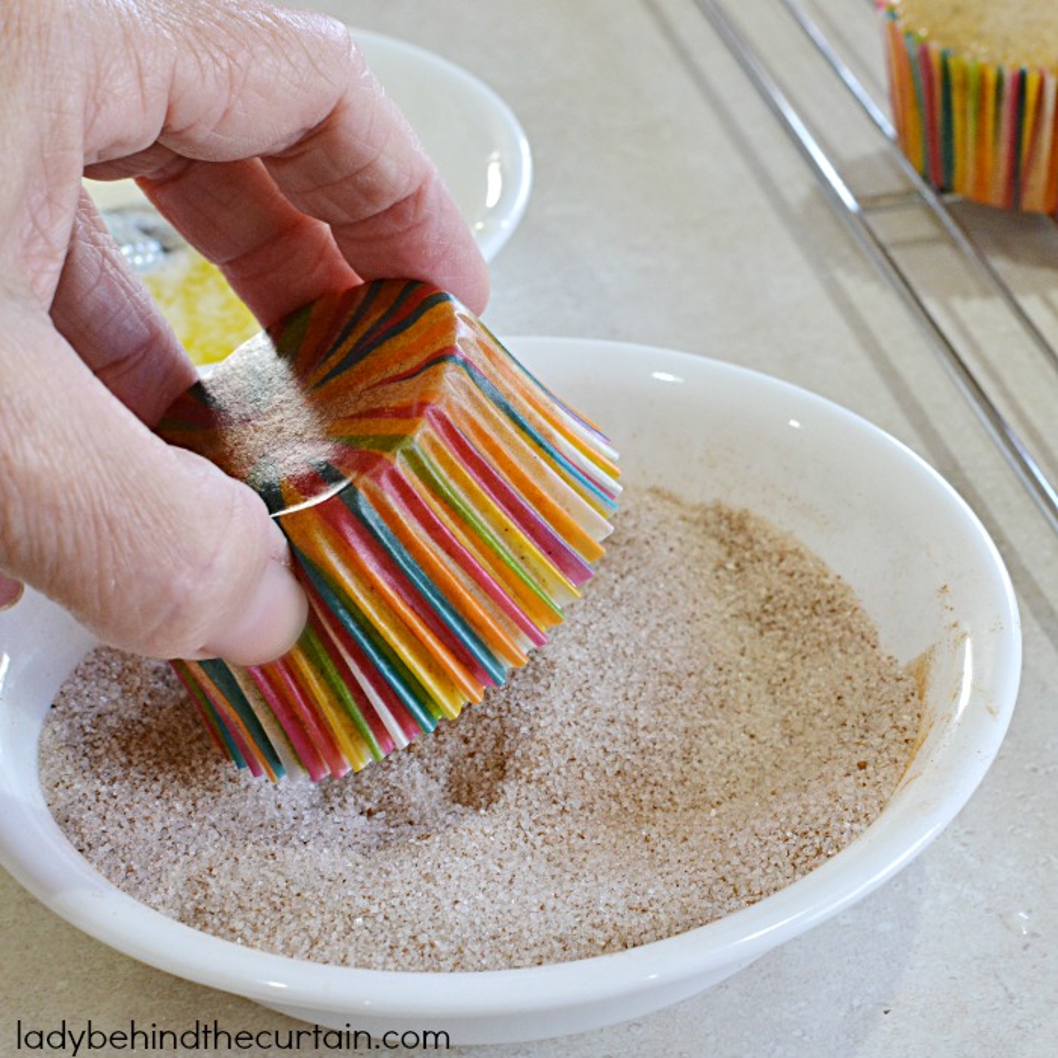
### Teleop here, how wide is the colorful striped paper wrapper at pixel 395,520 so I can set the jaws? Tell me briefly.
Approximately 5.9 cm.

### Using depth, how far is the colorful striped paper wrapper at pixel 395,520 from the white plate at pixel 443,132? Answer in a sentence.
It's about 15.8 cm.

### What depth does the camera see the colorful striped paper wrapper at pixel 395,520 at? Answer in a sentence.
It's 25.3 cm away.

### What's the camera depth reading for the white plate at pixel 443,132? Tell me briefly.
About 39.4 cm from the camera.

